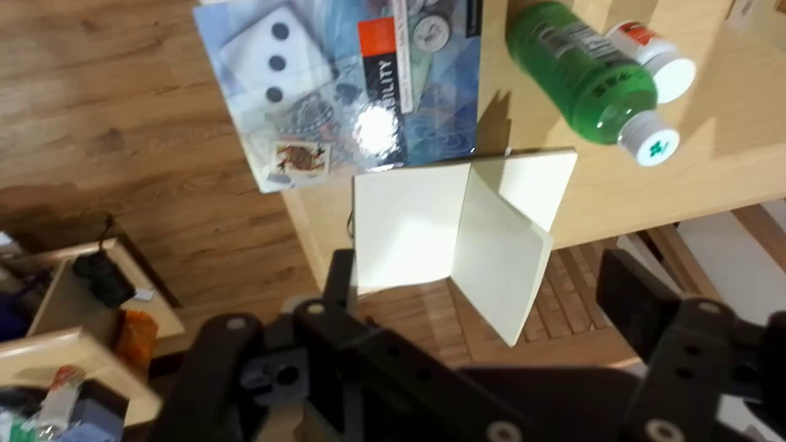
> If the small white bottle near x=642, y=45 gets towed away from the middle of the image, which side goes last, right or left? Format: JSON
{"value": "left"}
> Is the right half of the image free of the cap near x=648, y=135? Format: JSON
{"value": "no"}
